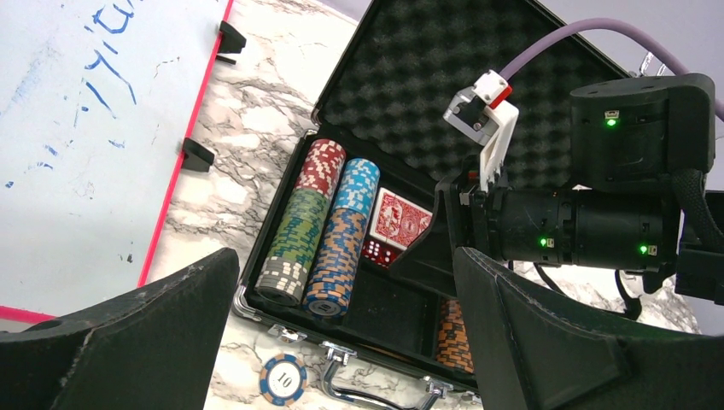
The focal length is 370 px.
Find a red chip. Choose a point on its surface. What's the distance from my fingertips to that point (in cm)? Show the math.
Where the fingertips would meet: at (347, 256), depth ≈ 14.9 cm
Red chip: at (323, 164), depth ≈ 37.0 cm
Ahead = object depth - fingertip depth = 37.0 - 14.9 = 22.1 cm
Right of the fingertips ≈ -3.5 cm
Down from the fingertips ≈ -6.4 cm
Straight-line distance = √(ahead² + right² + down²) = √(22.1² + (-3.5)² + (-6.4)²) = 23.3 cm
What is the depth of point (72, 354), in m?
0.06
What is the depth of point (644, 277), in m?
0.23
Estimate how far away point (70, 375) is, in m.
0.06
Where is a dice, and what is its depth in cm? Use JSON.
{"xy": [381, 252], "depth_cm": 38.4}
